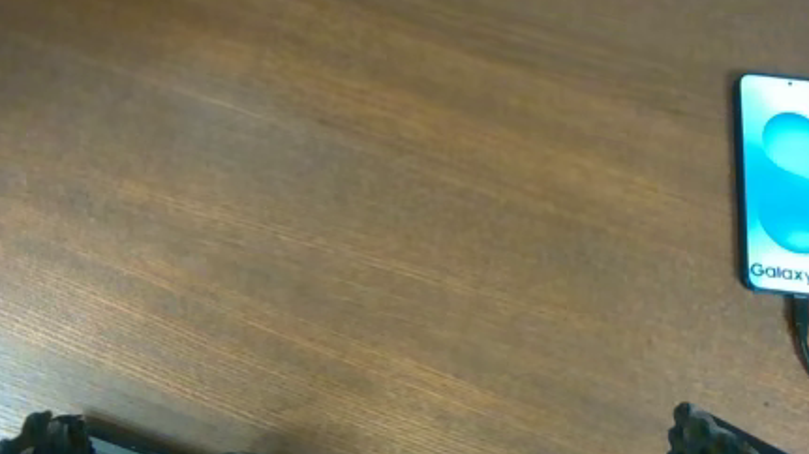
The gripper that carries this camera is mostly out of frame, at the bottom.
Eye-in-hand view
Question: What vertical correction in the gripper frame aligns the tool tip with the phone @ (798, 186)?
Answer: Down 0.081 metres

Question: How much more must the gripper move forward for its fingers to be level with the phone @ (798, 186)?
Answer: 0.314 metres

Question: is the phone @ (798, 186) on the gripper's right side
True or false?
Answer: True

